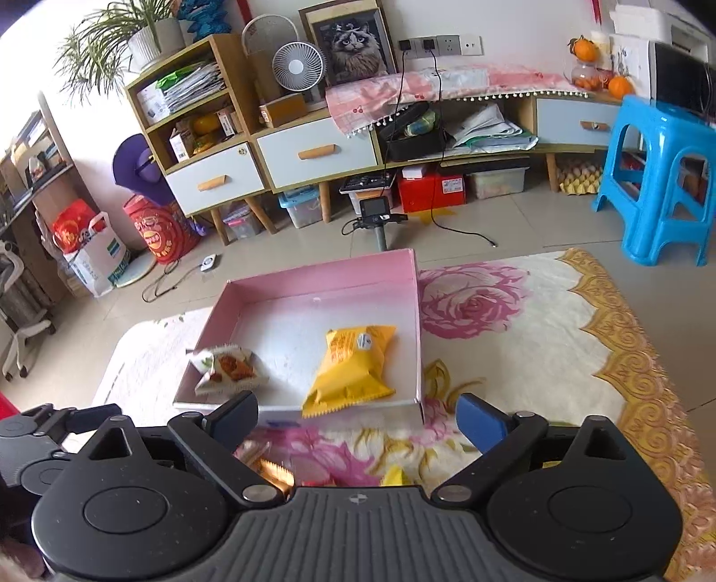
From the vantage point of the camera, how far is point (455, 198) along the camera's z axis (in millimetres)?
1051

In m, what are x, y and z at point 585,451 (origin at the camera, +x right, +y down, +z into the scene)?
(0.055, 0.033, 0.062)

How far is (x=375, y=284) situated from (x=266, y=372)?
0.536 feet

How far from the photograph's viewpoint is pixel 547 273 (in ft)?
1.154

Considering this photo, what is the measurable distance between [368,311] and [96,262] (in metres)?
1.577

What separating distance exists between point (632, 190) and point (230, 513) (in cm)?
130.0

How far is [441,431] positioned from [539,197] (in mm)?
1075

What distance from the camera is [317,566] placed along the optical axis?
3.8 cm

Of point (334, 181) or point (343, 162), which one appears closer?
point (343, 162)

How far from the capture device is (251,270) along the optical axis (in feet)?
3.573

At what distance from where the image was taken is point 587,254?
36.1 centimetres

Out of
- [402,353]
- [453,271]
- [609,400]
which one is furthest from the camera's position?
[453,271]

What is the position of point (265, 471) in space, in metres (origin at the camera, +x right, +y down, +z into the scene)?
(-0.077, 0.125, 0.241)

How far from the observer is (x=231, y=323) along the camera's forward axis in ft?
1.333

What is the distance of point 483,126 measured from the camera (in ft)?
2.900

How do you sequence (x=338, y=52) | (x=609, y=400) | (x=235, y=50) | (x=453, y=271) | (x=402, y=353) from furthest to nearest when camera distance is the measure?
(x=338, y=52), (x=235, y=50), (x=453, y=271), (x=402, y=353), (x=609, y=400)

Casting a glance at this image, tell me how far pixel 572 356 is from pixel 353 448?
0.728ft

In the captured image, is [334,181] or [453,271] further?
[334,181]

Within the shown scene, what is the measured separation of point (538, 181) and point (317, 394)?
124.0cm

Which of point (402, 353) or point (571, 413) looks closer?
point (571, 413)

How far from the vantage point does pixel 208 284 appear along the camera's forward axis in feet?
3.608

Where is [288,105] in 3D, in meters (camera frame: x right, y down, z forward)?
(-0.221, -0.650, 0.862)

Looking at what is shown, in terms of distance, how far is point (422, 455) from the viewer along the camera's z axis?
0.248 metres
